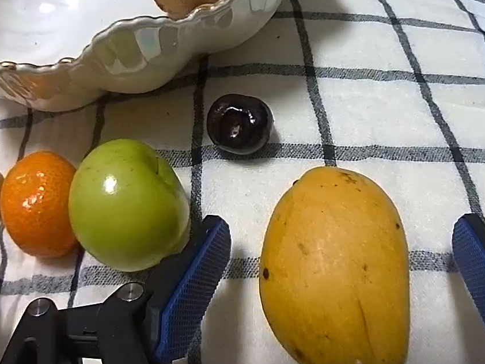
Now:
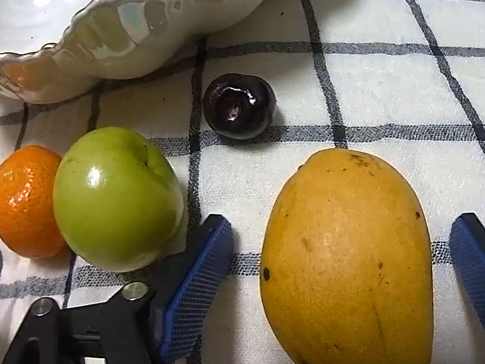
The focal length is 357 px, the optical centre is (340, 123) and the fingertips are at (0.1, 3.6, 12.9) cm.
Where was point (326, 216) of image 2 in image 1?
[320, 224]
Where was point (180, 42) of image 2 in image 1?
[186, 62]
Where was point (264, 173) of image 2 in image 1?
[261, 185]
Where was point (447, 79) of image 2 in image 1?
[429, 104]
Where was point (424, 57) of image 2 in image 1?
[409, 84]
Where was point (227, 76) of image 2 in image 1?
[229, 97]
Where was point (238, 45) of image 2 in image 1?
[237, 65]
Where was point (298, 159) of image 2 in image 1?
[292, 174]
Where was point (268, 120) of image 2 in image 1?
[265, 138]
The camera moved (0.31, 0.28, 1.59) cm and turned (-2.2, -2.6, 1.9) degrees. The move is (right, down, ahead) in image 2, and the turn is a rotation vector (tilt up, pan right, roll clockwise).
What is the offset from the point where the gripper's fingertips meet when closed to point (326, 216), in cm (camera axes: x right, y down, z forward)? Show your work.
Same point in image 1: (320, 224)
Lens distortion: small
With the camera's turn undone = (320, 224) rotated by (2.2, 2.6, -1.9) degrees = (339, 210)
Shift in x = 339 - 326 = 13 px
Pixels from centre = 339 - 340 = -1 px
Depth = (focal length * move right - pixels from centre * move ahead) / shift = (357 * 0.31 - (-1) * 1.59) / 13 = (110.67 - (-1.59)) / 13 = 112.26 / 13 = 8.6 cm
Right of the camera = (x - centre x) * depth / focal length = (326 - 340) * 8.6 / 357 = -0.3 cm
Down from the camera = (y - centre y) * depth / focal length = (216 - 123) * 8.6 / 357 = 2.2 cm
Offset = (right, down, depth) - fingertips = (-0.3, 2.2, 8.6) - (0.1, 3.6, 12.9) = (-0.4, -1.4, -4.3) cm
Between the fingers? no
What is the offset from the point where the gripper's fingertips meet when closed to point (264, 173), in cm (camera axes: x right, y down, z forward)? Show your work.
Same point in image 1: (261, 185)
Lens distortion: small
With the camera's turn undone = (261, 185) rotated by (2.2, 2.6, -1.9) degrees = (280, 173)
Shift in x = 280 - 264 = 16 px
Pixels from centre = 280 - 340 = -60 px
Depth = (focal length * move right - pixels from centre * move ahead) / shift = (357 * 0.31 - (-60) * 1.59) / 16 = (110.67 - (-95.4)) / 16 = 206.07 / 16 = 12.9 cm
Right of the camera = (x - centre x) * depth / focal length = (264 - 340) * 12.9 / 357 = -2.7 cm
Down from the camera = (y - centre y) * depth / focal length = (173 - 123) * 12.9 / 357 = 1.8 cm
Offset = (right, down, depth) - fingertips = (-2.7, 1.8, 12.9) - (0.1, 3.6, 12.9) = (-2.8, -1.8, 0.0) cm
Between the fingers? maybe
